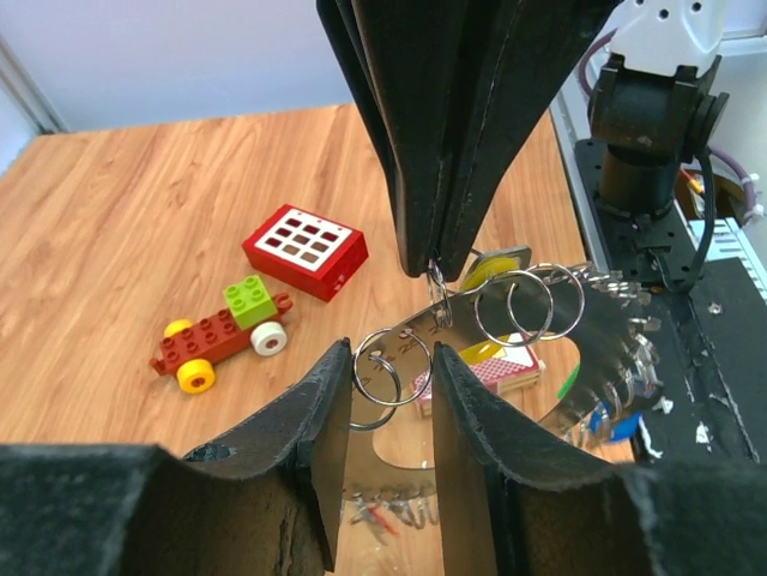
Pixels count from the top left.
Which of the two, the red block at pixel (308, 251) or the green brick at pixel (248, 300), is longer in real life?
The red block
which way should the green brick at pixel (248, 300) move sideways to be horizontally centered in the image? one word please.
Right
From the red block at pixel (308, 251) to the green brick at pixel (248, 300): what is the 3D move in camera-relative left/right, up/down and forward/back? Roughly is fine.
Left by 4 cm, down by 4 cm, back by 5 cm
